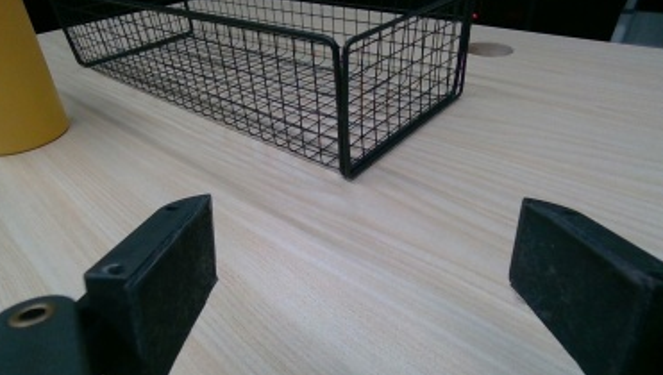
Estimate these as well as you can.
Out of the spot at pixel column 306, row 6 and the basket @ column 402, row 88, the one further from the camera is the spot at pixel column 306, row 6.
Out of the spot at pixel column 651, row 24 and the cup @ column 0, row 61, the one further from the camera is the spot at pixel column 651, row 24.
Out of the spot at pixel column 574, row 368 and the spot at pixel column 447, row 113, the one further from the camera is the spot at pixel column 447, row 113.
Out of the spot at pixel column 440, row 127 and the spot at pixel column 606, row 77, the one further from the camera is the spot at pixel column 606, row 77.
